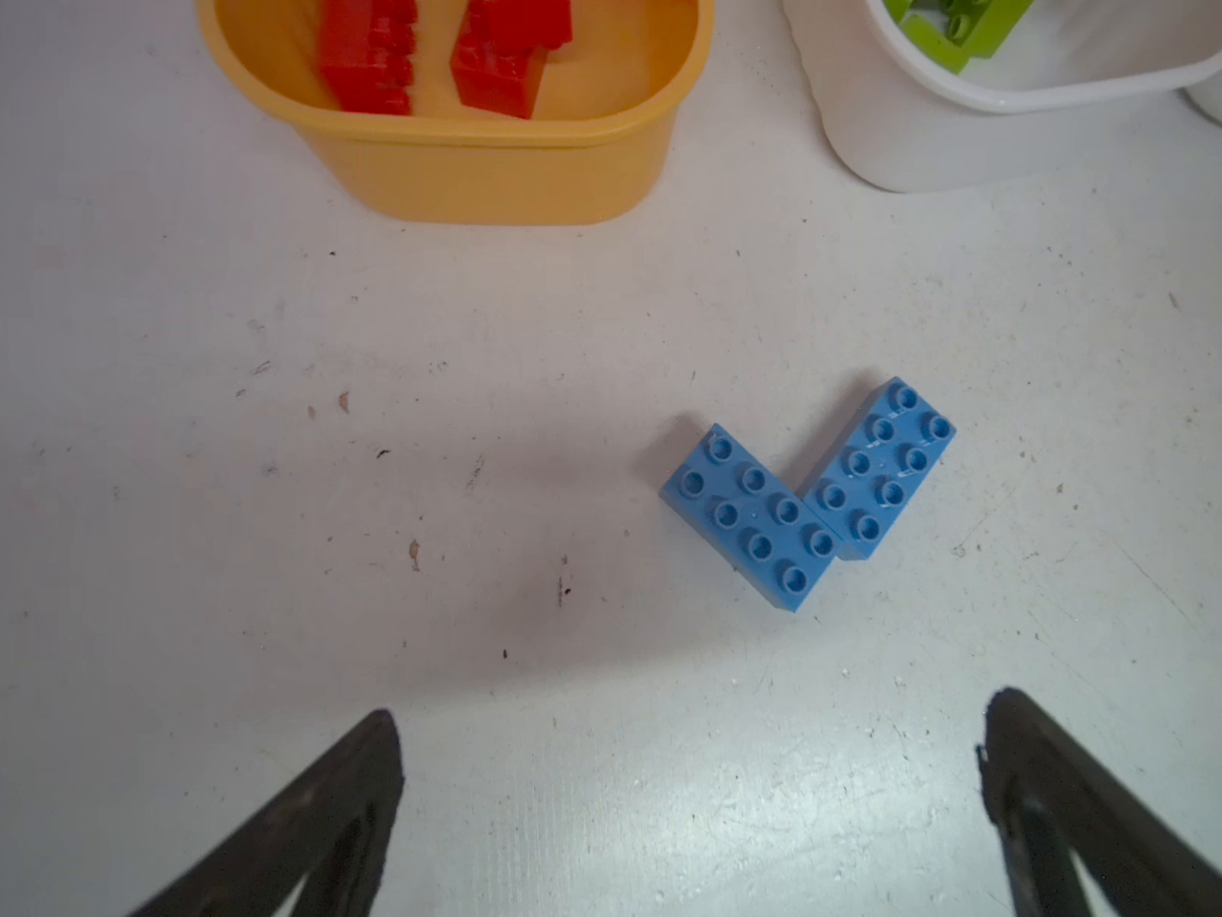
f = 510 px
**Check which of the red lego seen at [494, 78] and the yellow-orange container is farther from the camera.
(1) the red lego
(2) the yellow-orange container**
(1) the red lego

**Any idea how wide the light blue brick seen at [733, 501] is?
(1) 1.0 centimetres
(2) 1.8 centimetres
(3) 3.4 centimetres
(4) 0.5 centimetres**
(3) 3.4 centimetres

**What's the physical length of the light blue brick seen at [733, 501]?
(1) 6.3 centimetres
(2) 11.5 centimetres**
(1) 6.3 centimetres

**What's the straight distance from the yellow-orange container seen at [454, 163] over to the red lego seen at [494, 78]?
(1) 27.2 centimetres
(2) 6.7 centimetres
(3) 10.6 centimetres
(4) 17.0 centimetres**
(2) 6.7 centimetres

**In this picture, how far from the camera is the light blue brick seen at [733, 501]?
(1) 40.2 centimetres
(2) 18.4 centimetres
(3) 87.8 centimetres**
(2) 18.4 centimetres

